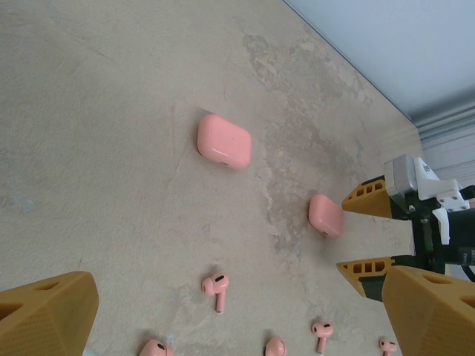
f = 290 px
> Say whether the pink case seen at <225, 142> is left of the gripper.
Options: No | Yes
Yes
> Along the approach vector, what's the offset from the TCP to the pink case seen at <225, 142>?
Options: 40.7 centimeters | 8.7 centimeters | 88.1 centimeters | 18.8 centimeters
18.8 centimeters
